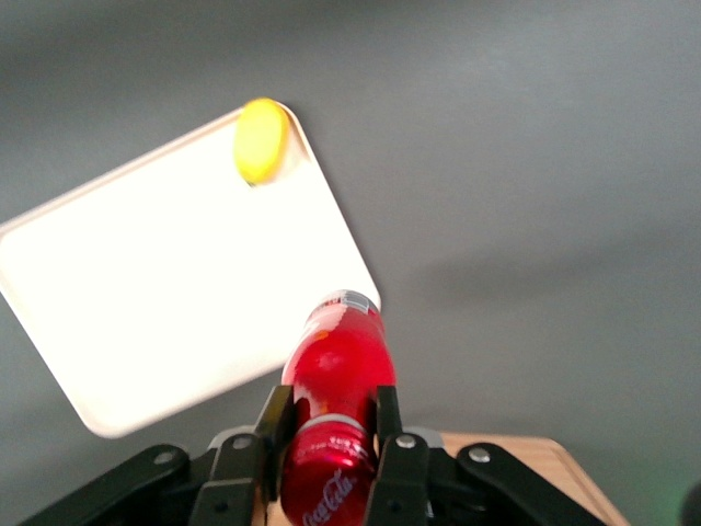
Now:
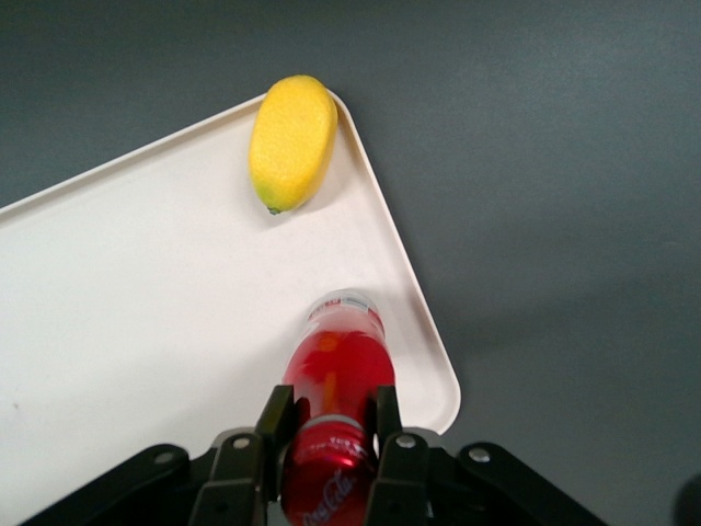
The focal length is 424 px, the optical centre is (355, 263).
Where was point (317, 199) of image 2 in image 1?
[280, 176]
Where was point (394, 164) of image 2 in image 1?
[331, 150]
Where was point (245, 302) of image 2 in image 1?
[239, 246]
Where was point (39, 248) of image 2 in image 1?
[101, 217]
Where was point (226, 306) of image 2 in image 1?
[226, 249]
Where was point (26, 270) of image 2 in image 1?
[94, 232]
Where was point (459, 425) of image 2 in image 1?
hidden
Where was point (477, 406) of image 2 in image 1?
[395, 308]
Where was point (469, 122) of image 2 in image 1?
[379, 118]
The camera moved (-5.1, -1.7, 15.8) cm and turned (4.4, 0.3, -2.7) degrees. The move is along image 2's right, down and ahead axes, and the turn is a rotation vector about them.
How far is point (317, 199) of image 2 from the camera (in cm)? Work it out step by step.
In image 1: (280, 176)
Lens distortion: small
Without the rotation = (280, 176) rotated by (-4.4, -0.3, 2.7) degrees = (282, 206)
Shift in x = 282 - 317 = -35 px
Pixels from centre = 282 - 355 = -73 px
Depth = (focal length * move right - pixels from centre * move ahead) / shift = (424 * (-5.1) - (-73) * 15.8) / (-35) = (-2162.4 - (-1153.4)) / (-35) = -1009 / (-35) = 28.8 cm
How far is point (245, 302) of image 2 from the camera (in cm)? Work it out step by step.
In image 1: (239, 246)
Lens distortion: small
Without the rotation = (239, 246) rotated by (-4.4, -0.3, 2.7) degrees = (237, 273)
Shift in y = 273 - 302 = -29 px
Pixels from centre = 273 - 263 = 10 px
Depth = (focal length * move down - pixels from centre * move ahead) / shift = (424 * (-1.7) - 10 * 15.8) / (-29) = (-720.8 - 158) / (-29) = -878.8 / (-29) = 30.3 cm
